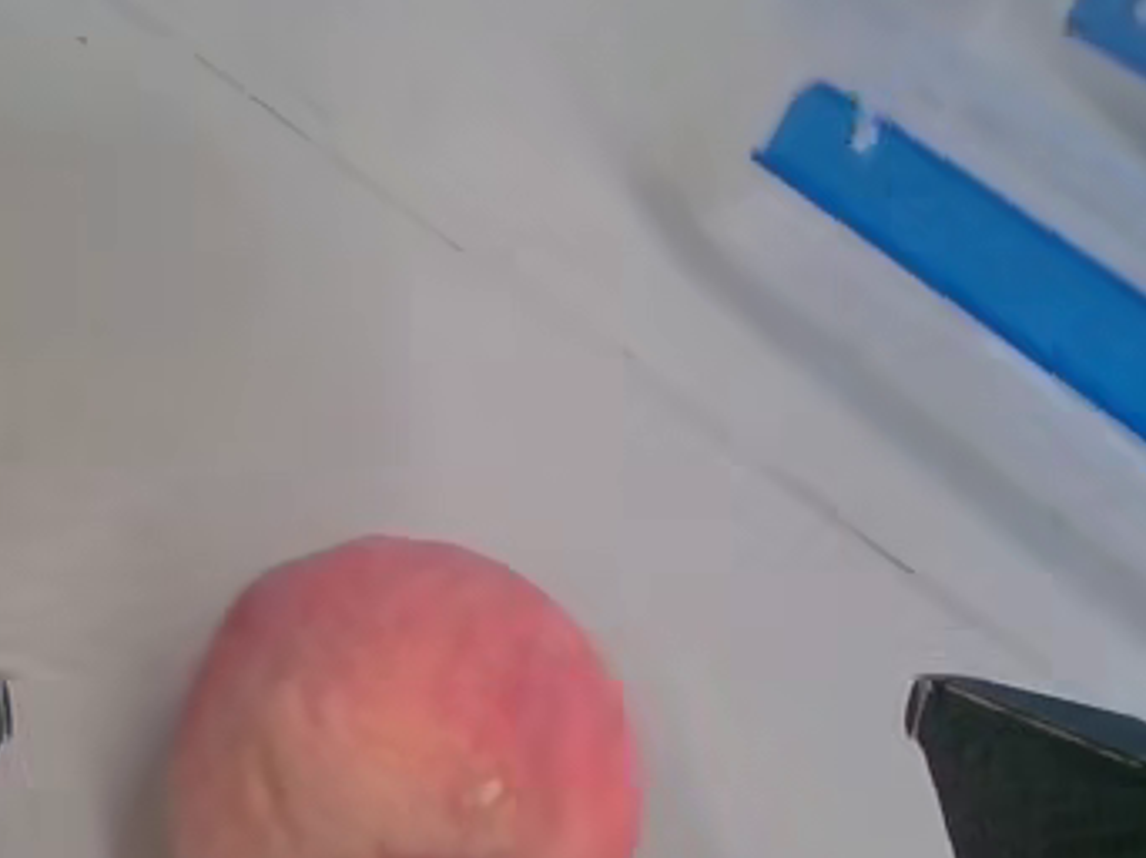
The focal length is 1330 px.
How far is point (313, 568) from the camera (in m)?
0.183
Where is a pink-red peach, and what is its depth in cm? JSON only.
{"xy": [403, 769], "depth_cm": 16.2}
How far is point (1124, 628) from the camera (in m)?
0.275
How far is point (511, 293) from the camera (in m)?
0.296
